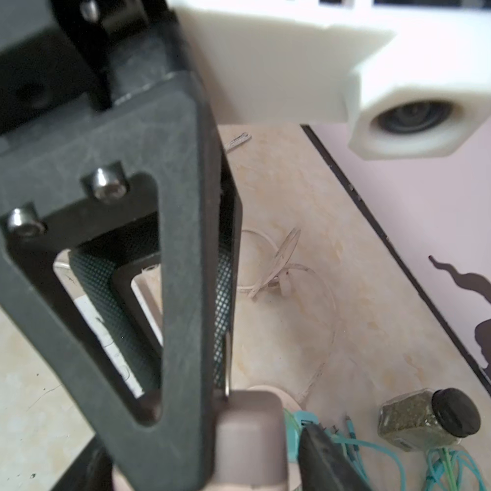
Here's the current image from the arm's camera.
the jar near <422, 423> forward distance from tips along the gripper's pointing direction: 17.4 centimeters
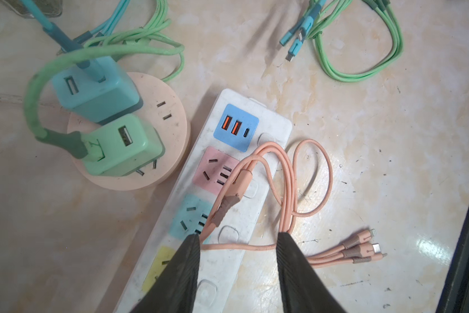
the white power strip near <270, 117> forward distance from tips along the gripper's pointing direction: 10.9 centimeters
